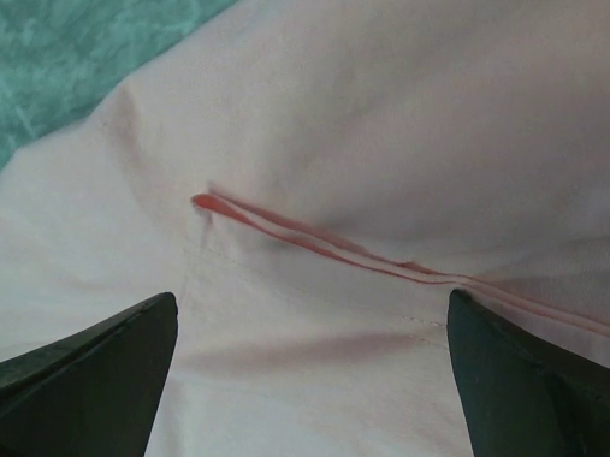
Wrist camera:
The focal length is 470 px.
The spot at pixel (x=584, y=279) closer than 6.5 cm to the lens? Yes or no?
no
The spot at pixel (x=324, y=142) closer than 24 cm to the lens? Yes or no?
yes
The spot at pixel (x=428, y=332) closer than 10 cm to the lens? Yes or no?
no
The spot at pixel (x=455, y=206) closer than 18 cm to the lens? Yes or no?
yes
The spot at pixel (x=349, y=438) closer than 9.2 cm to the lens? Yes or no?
no
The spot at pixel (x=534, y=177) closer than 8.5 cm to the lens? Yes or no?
no
